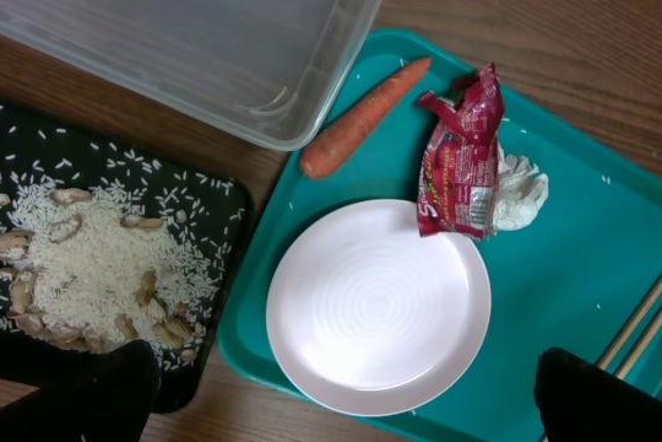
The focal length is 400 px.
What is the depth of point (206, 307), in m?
0.325
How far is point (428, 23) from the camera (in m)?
0.318
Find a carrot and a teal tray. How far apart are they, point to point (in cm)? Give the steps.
Carrot: at (337, 141), depth ≈ 29.2 cm
Teal tray: at (576, 265), depth ≈ 36.9 cm
Difference across the image ≈ 24.3 cm
Depth difference = 36.9 − 29.2 = 7.7 cm
Distance = √(difference across the image² + depth difference²) = √(24.3² + 7.7²) = 25.5 cm
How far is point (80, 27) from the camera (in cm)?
28.3
